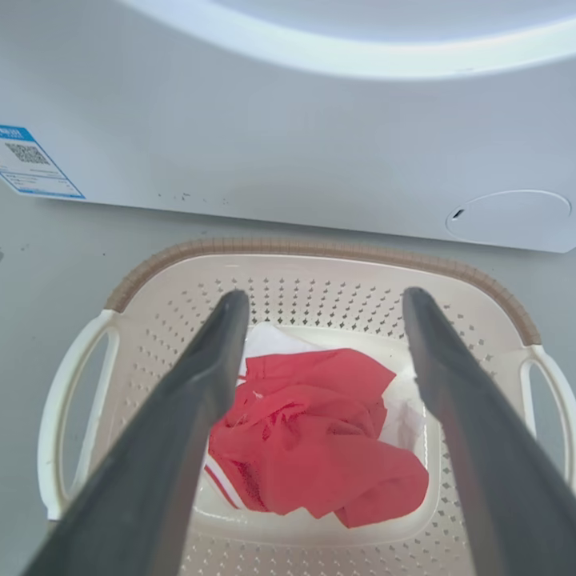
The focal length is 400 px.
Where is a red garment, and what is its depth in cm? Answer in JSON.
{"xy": [300, 454], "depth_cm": 26.4}
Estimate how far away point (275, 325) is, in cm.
39.3
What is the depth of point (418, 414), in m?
0.39
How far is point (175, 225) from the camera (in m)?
0.43
